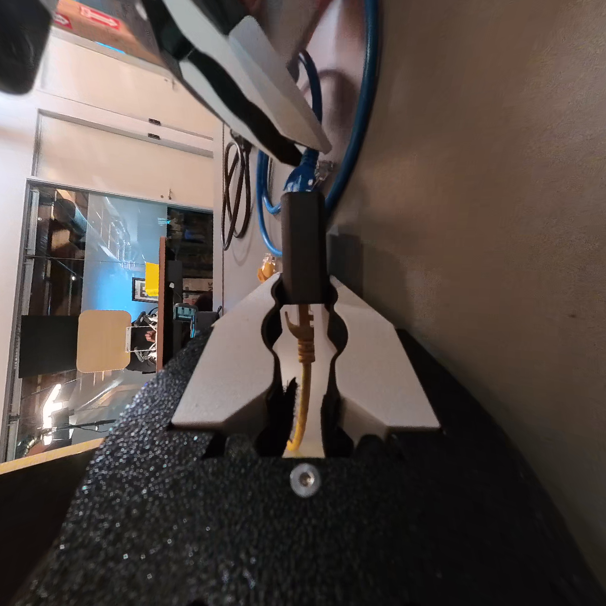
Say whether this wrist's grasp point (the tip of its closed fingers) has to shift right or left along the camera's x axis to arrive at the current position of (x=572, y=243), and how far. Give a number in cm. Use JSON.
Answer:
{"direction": "right", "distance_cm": 6.4}

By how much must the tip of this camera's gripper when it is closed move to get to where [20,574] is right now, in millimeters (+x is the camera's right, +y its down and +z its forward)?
(-326, 331, 143)

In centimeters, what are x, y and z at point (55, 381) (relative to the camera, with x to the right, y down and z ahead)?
(-301.6, 95.9, 309.7)

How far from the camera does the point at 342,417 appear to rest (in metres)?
0.07

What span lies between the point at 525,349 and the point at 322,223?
85 mm

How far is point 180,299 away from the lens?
1.66 meters

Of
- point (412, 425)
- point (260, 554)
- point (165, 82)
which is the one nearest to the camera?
point (260, 554)

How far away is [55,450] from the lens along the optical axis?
14.87 inches

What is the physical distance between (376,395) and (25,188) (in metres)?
4.69

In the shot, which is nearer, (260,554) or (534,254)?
(260,554)

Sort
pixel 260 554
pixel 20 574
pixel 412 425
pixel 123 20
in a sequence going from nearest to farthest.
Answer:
1. pixel 260 554
2. pixel 412 425
3. pixel 123 20
4. pixel 20 574

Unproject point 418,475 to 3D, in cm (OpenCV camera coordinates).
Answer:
(2.3, 3.4, 5.0)

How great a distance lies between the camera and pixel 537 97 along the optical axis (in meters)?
0.07

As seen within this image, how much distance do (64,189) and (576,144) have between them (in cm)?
468.7

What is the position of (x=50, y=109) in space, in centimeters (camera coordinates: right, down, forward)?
(-323.2, -247.8, 324.9)

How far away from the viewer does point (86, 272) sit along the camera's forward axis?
3.28 metres

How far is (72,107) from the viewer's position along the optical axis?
3.35m

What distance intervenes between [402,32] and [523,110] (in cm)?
7.6

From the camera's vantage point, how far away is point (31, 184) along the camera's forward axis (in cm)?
311.1

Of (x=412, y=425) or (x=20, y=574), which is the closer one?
(x=412, y=425)

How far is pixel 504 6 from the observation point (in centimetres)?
7.4

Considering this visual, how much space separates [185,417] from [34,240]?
14.746 feet

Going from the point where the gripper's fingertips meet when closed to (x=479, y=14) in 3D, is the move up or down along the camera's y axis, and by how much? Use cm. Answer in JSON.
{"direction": "up", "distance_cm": 7.4}

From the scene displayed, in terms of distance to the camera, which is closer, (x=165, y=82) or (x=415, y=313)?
(x=415, y=313)

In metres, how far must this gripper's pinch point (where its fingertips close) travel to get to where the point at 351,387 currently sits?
0.09

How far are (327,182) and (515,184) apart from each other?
0.359 feet

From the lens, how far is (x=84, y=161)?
3397 millimetres
